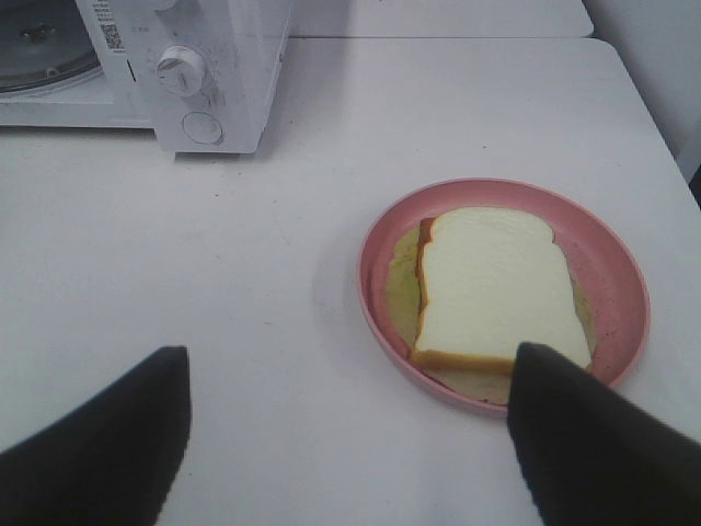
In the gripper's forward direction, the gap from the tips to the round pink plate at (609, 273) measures 27.6 cm.
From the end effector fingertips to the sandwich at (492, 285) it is 26.9 cm.
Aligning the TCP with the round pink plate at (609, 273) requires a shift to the right.
